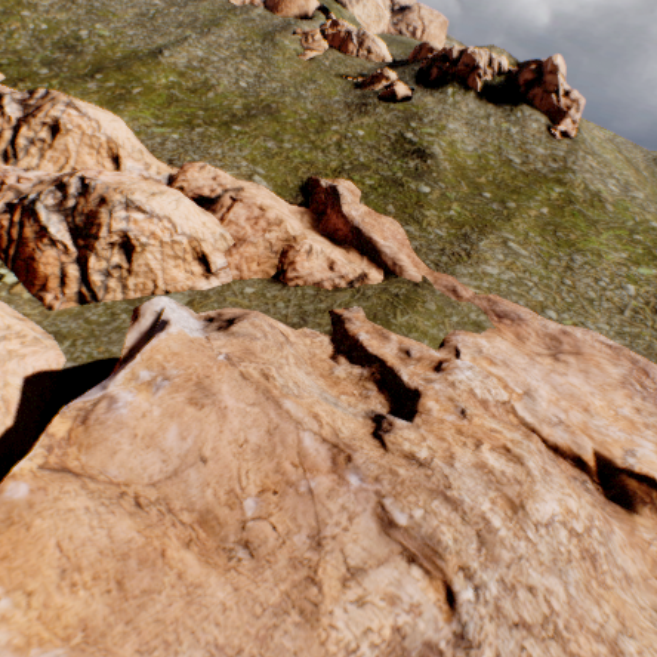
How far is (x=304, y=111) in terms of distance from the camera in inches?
2314

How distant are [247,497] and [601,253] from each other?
1499 inches

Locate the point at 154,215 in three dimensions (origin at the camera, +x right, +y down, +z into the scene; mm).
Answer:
(-11691, -7783, 31943)

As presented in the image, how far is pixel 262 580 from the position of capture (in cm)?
1400

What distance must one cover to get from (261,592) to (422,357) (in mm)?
14879

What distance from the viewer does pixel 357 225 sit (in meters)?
37.0

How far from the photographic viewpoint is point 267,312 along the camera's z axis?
31.7m

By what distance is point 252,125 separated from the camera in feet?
178

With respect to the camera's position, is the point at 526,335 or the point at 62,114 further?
the point at 62,114

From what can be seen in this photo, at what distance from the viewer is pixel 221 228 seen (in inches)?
1406

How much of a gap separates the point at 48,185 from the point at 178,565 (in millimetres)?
28453

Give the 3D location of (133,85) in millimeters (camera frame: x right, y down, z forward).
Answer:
(-24343, -30694, 57628)

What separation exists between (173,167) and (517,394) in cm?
3613

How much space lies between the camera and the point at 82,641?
1195cm

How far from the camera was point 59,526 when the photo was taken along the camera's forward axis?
1378 centimetres

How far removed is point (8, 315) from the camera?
1066 inches

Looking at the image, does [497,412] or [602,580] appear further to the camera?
[497,412]

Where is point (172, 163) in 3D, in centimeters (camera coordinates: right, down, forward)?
(-1521, -1631, 4562)

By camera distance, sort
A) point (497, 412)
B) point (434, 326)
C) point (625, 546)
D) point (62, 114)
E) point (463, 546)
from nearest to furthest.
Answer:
point (463, 546) < point (625, 546) < point (497, 412) < point (434, 326) < point (62, 114)

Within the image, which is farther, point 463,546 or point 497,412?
point 497,412

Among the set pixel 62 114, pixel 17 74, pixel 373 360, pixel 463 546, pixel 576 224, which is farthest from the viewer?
pixel 17 74

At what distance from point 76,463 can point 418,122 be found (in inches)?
2163

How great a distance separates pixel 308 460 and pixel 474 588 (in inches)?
254
